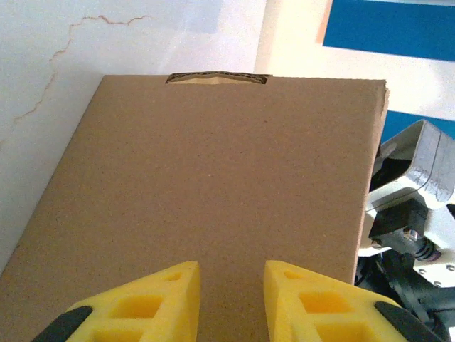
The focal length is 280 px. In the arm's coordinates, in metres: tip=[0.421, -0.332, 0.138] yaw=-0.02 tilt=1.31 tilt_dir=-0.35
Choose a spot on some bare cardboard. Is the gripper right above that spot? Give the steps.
Bare cardboard: at (214, 179)
Where the gripper would land: left of the picture
Gap right in the picture: about 0.046 m
Gap up in the picture: about -0.007 m
Picture right, in the arm's axes = (cos(yaw), sin(yaw)) = (cos(-0.02), sin(-0.02)) = (1.000, -0.020)
Picture up, in the arm's axes = (-sin(yaw), cos(yaw)) = (0.020, 1.000)
Move = gap right * picture right + gap up * picture up = 0.046 * (1.000, -0.020) + (-0.007) * (0.020, 1.000) = (0.046, -0.008) m
Goal = tip + move = (0.421, -0.332) + (0.046, -0.008) = (0.467, -0.340) m
Distance to move = sqrt(0.046^2 + (-0.008)^2) = 0.047 m
Lined up (within 0.02 m)? 0.047 >= 0.02, so no
